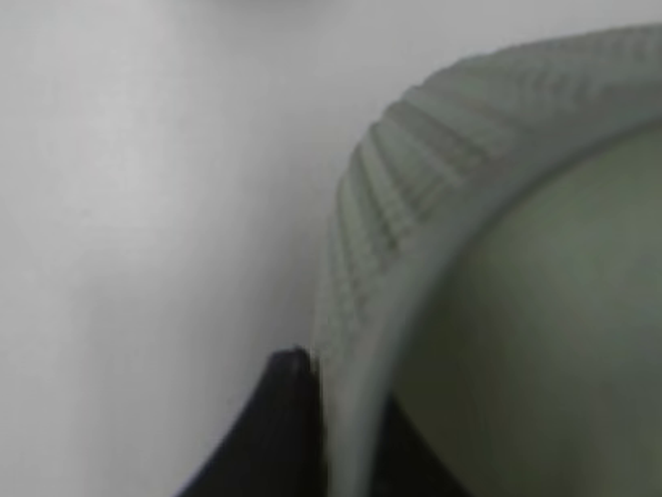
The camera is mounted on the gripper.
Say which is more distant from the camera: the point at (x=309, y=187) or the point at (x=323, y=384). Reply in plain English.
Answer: Between the point at (x=309, y=187) and the point at (x=323, y=384), the greater distance from the camera belongs to the point at (x=309, y=187).
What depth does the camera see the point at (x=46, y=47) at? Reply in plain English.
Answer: The distance between the lens and the point at (x=46, y=47) is 22.1 cm.
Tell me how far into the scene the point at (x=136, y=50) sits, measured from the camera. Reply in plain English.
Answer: The distance between the lens and the point at (x=136, y=50) is 22.4 cm.
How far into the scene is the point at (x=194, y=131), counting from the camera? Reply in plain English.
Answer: From the lens, the point at (x=194, y=131) is about 22.8 cm away.
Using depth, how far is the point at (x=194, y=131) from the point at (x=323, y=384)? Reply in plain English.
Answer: The distance of the point at (x=194, y=131) from the point at (x=323, y=384) is about 13.7 cm.
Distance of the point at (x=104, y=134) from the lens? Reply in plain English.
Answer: The estimated depth of the point at (x=104, y=134) from the camera is 22.5 cm.
